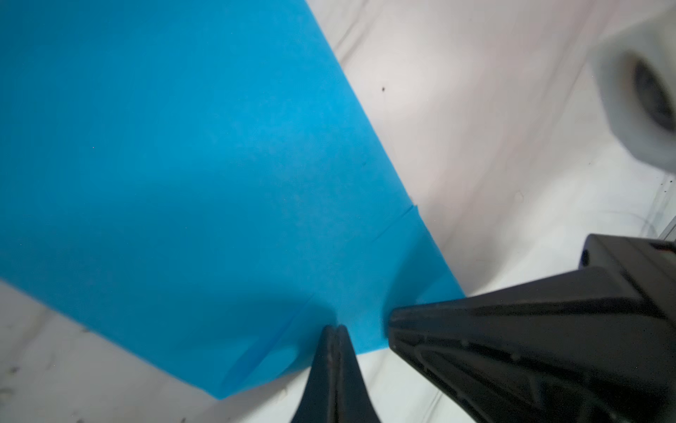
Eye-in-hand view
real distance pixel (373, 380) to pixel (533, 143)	0.152 m
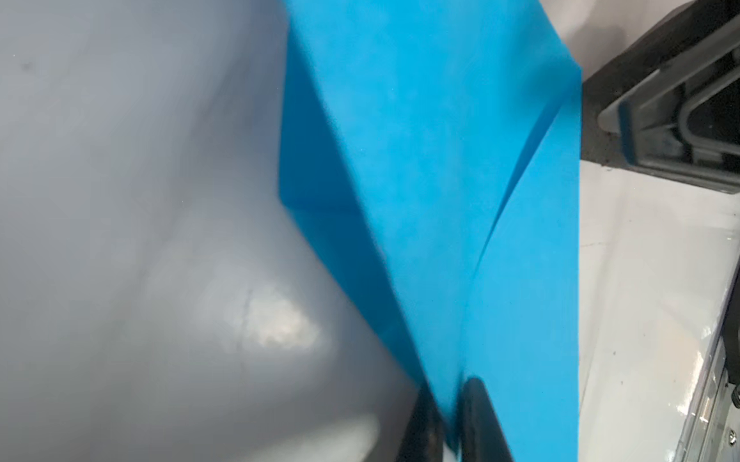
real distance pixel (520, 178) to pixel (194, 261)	0.076 m
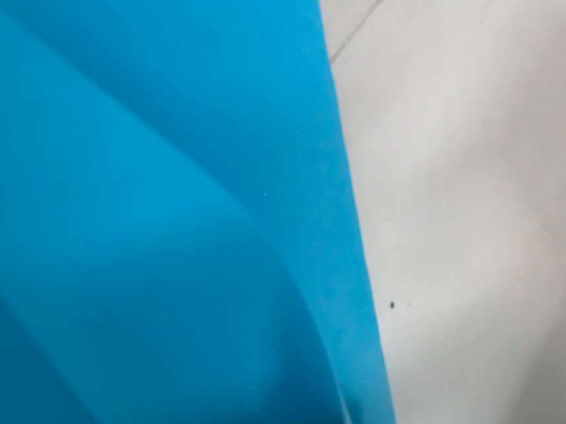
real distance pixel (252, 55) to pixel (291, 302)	0.043 m
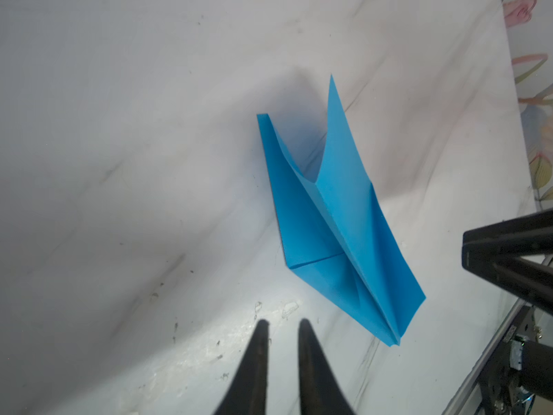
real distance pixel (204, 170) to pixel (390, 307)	0.170 m
